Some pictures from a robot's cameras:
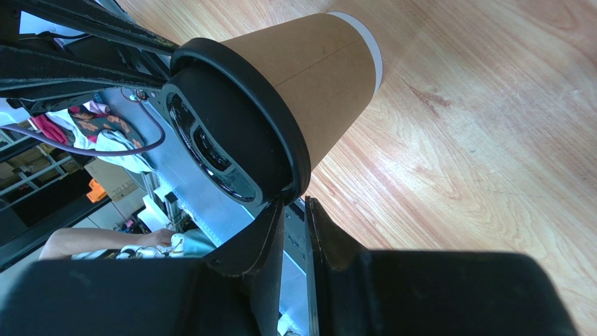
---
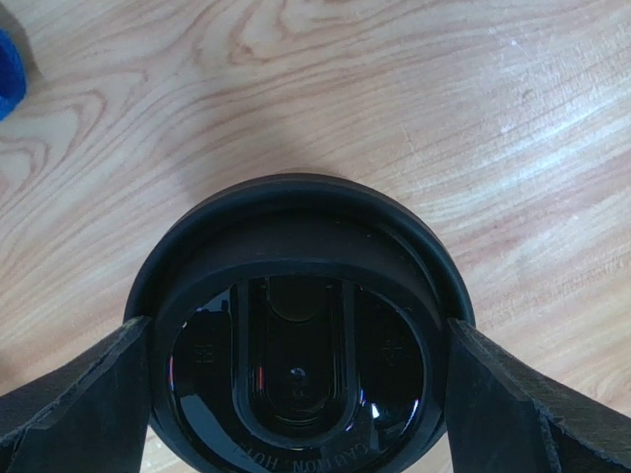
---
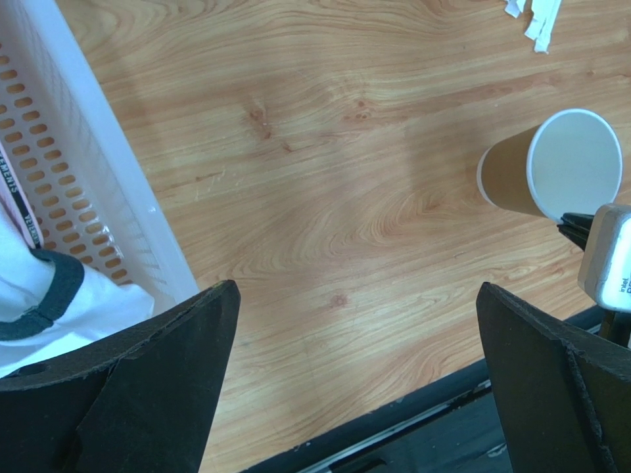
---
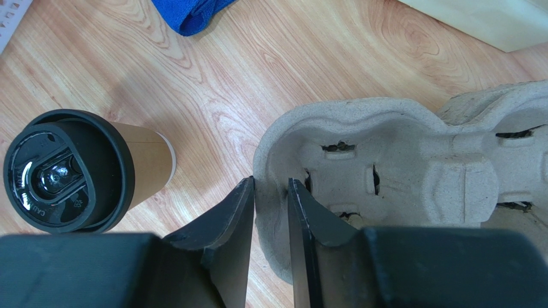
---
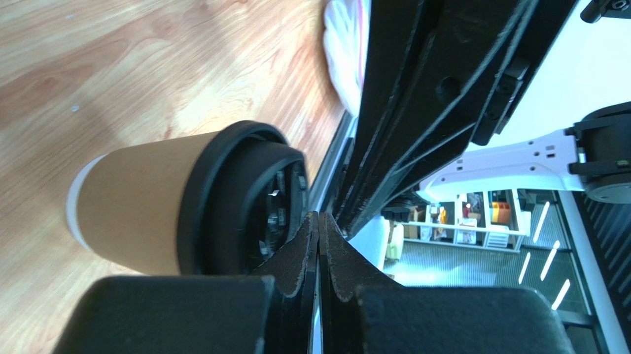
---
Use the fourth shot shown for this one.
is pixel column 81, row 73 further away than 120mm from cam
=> Yes.
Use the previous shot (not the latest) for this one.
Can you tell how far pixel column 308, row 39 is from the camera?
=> About 240mm.
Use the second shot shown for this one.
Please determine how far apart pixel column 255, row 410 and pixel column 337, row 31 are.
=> Somewhere around 138mm.
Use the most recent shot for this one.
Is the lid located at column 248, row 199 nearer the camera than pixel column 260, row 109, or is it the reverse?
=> The lid located at column 248, row 199 is closest.
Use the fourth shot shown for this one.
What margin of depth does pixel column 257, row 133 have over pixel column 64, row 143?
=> by 87mm
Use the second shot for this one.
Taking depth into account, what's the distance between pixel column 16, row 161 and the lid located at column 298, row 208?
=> ~145mm
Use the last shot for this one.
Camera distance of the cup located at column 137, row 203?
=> I'd estimate 132mm.
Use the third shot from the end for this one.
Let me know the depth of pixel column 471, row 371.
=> It's about 443mm away.
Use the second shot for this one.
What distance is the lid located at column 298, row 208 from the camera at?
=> It's 138mm away.
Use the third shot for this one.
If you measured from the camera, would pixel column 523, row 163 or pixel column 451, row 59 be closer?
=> It looks like pixel column 523, row 163 is nearer.
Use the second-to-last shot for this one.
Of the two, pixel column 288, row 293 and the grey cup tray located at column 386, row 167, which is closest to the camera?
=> The grey cup tray located at column 386, row 167 is nearer.
